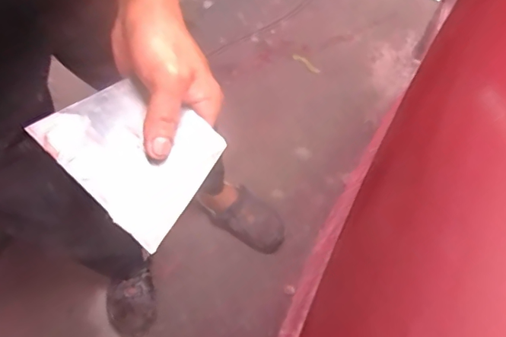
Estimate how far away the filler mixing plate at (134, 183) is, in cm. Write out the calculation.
Edge pixels: (25, 127), (157, 250)
Real span ≈ 14.1 cm
Apparent span = sqrt((157 - 25)^2 + (250 - 127)^2) = 180 px
Focal length ≈ 460 px
Depth = focal length * real span / apparent span = 460 * 14.1 / 180 = 36.0 cm
